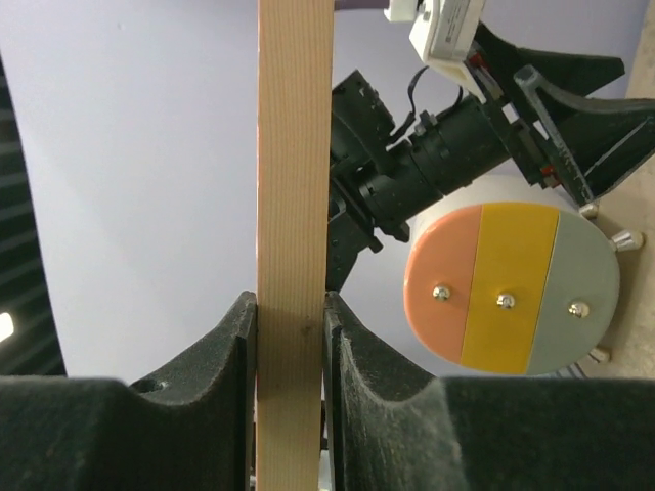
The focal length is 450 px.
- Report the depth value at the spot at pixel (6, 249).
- Approximately 268.5 centimeters.
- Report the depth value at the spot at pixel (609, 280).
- Approximately 51.3 centimeters.
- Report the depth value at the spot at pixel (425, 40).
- Approximately 27.4 centimeters.
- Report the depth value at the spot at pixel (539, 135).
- Approximately 29.8 centimeters.
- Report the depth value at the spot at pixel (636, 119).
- Approximately 27.9 centimeters.
